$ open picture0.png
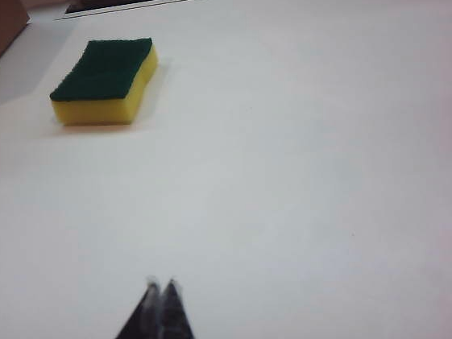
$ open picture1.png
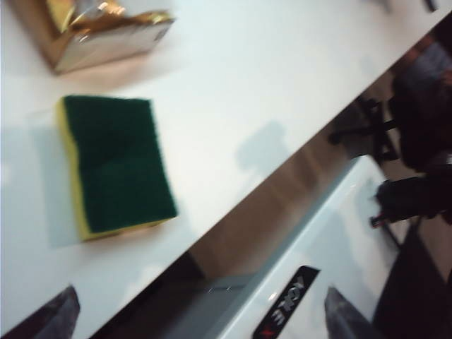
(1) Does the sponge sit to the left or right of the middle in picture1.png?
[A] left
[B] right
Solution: A
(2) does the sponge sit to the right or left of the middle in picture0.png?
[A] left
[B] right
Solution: A
